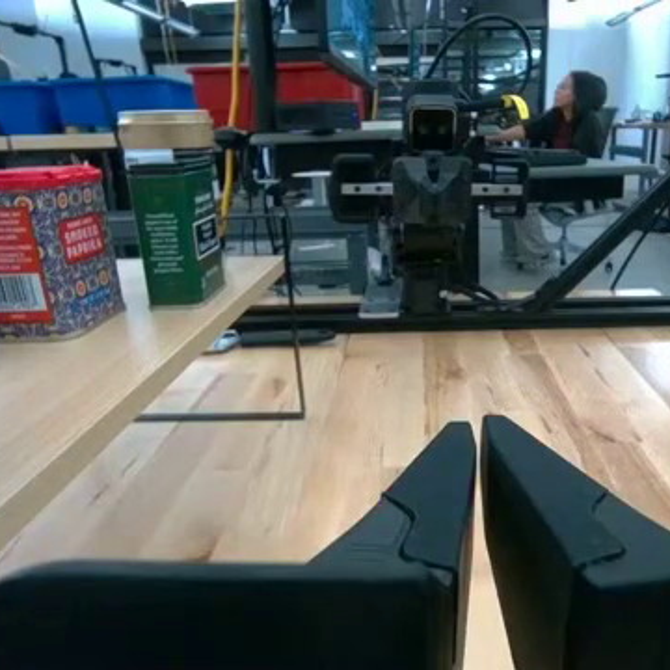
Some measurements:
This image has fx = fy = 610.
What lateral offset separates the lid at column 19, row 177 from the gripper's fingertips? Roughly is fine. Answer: left 20 cm
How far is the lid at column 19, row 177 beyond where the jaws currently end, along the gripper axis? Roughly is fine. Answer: about 19 cm
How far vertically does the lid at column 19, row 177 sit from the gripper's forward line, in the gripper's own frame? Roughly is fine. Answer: up 3 cm
